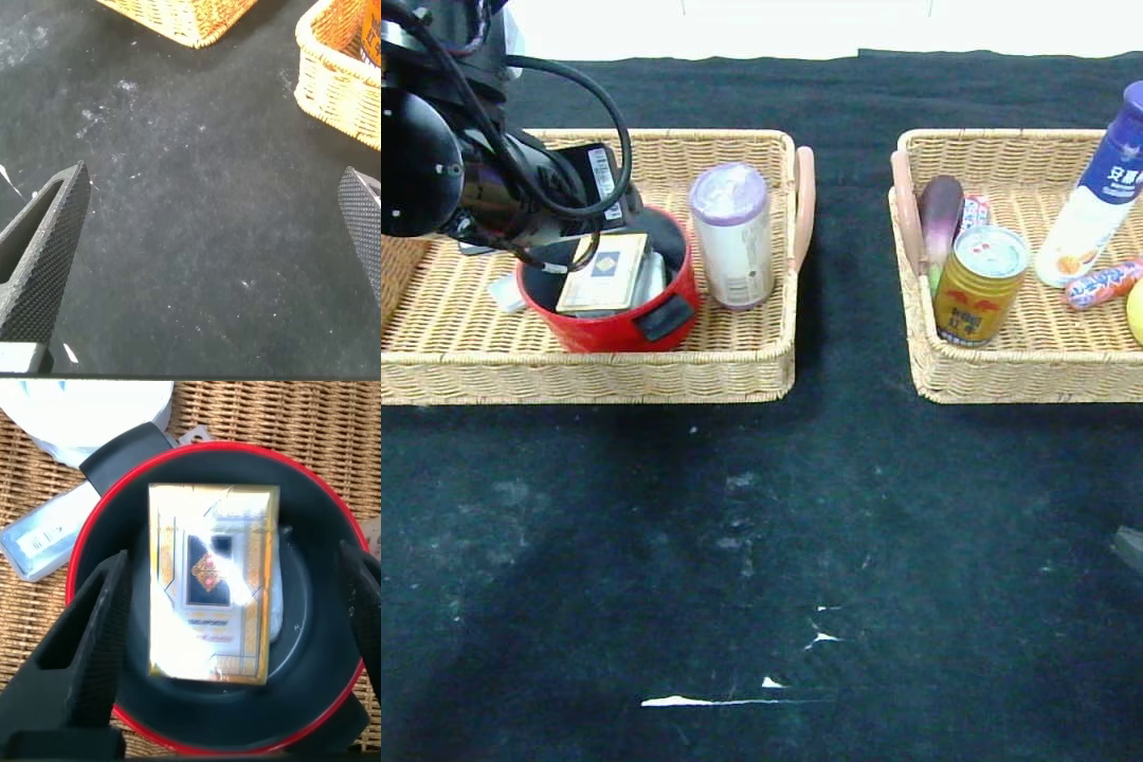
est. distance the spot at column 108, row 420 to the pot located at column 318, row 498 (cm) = 12.4
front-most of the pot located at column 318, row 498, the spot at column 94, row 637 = spot at column 94, row 637
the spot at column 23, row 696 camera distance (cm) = 6.9
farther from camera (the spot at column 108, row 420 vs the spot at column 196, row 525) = spot at column 108, row 420
